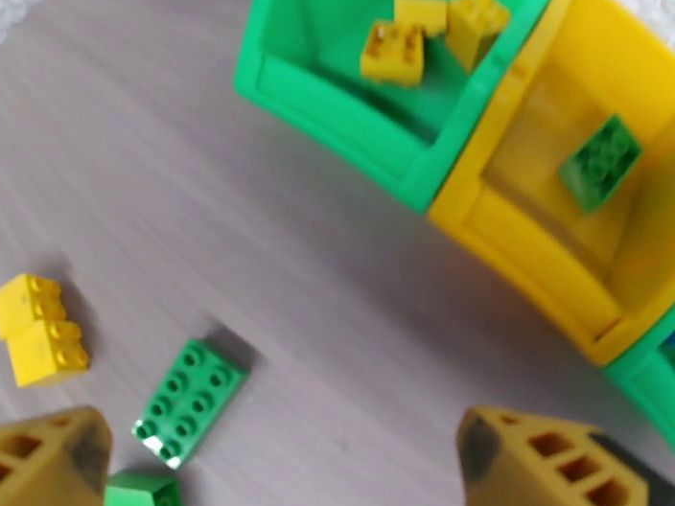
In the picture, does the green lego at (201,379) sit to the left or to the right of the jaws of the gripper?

left

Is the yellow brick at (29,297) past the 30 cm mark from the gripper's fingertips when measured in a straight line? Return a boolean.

false

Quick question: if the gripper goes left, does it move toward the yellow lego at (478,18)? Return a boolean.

false

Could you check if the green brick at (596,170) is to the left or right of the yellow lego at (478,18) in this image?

right

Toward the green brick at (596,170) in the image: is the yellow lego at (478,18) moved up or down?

down

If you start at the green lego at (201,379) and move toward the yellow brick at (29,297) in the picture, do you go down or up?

up

